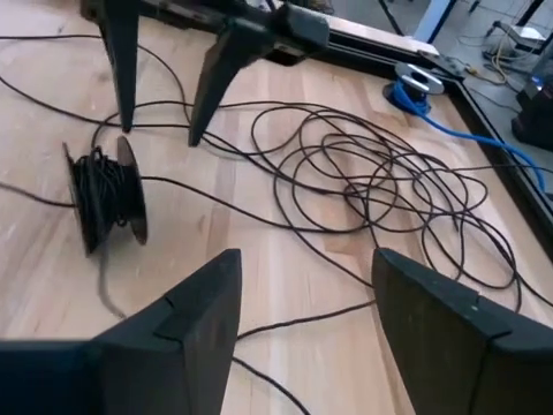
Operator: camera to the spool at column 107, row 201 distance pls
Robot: Along the camera's viewing axis, the spool at column 107, row 201 is 208 mm out.
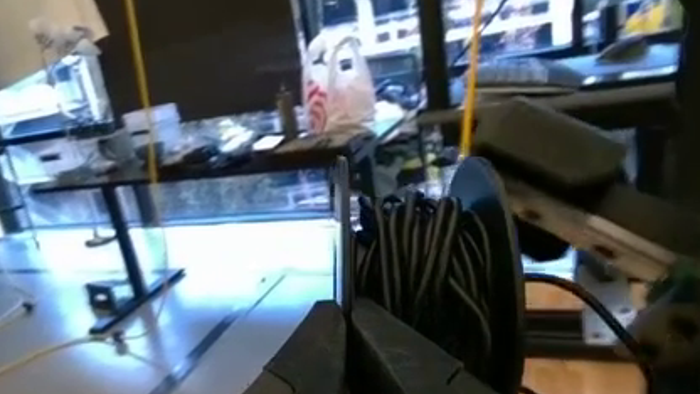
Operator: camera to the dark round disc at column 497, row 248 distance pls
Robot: Along the camera's viewing axis, the dark round disc at column 497, row 248 is 126 mm out.
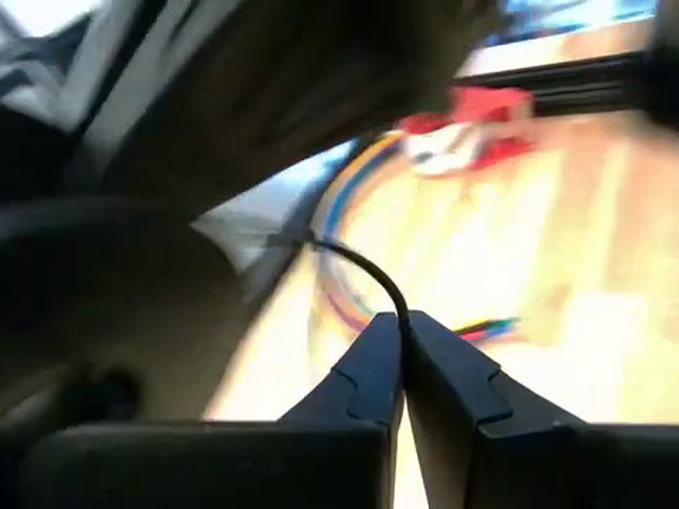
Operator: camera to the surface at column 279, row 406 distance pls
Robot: Along the camera's viewing axis, the surface at column 279, row 406 is 367 mm out.
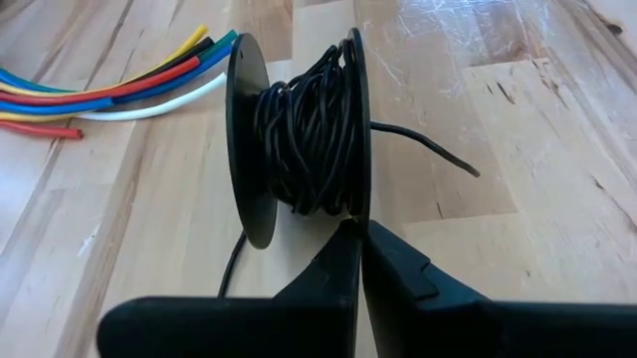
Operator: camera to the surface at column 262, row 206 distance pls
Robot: Along the camera's viewing axis, the surface at column 262, row 206 is 106 mm out.
